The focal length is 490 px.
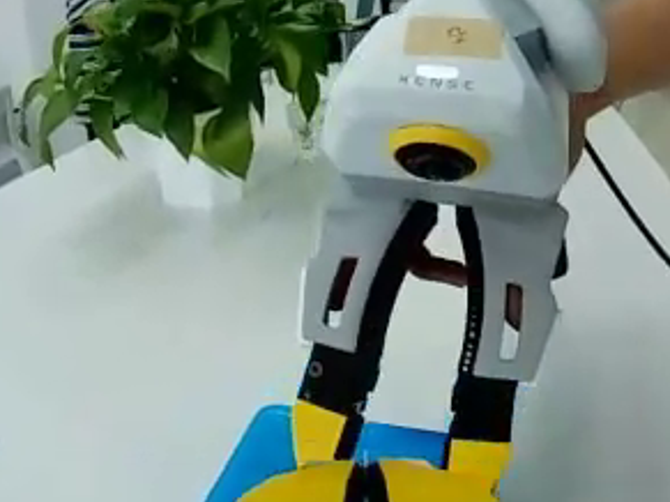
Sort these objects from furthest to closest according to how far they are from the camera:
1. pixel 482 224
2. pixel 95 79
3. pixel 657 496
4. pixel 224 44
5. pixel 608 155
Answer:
pixel 608 155 → pixel 95 79 → pixel 224 44 → pixel 657 496 → pixel 482 224

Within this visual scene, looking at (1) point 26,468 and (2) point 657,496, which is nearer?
(2) point 657,496

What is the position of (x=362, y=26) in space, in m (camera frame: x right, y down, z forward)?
(0.095, -0.835, 1.673)

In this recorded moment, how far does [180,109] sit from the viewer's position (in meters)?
0.47

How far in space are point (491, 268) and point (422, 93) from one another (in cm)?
7.3

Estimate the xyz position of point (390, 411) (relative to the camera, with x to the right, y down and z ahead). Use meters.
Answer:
(0.034, 0.102, 0.297)

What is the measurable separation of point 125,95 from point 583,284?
48.3 centimetres

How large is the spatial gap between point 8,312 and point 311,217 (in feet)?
1.19

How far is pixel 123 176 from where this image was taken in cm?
77.2

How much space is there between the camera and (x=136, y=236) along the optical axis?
55.8cm

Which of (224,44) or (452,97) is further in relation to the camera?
(224,44)

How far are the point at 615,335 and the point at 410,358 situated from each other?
6.37 inches

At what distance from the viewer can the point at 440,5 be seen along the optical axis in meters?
0.12

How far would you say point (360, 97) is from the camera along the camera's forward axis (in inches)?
4.77

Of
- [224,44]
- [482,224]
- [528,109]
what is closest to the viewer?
[528,109]

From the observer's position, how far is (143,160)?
837mm

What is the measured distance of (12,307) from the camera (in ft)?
1.45

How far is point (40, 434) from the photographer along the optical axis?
0.948ft

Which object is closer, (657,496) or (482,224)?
(482,224)

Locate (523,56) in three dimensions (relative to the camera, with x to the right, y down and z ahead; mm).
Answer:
(49, -51, 113)

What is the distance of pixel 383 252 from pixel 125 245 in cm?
45.1

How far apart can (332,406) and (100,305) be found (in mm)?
350

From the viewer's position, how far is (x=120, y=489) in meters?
0.25
